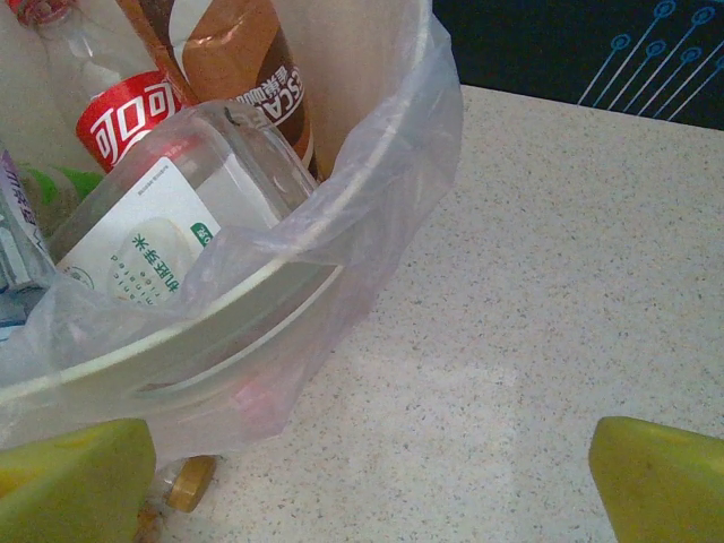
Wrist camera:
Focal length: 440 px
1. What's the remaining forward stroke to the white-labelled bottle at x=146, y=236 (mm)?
about 91 mm
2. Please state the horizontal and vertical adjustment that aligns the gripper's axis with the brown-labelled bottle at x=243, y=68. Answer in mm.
53 mm left; 69 mm up
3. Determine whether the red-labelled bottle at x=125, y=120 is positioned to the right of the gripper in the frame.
nope
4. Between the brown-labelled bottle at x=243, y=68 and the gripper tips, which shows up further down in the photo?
the gripper tips
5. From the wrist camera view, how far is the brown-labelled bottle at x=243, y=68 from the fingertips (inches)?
about 6.4 in
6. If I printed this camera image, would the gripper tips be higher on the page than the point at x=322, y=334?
nope
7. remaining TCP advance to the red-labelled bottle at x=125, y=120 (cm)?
about 16.1 cm
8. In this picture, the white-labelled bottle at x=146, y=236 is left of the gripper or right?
left
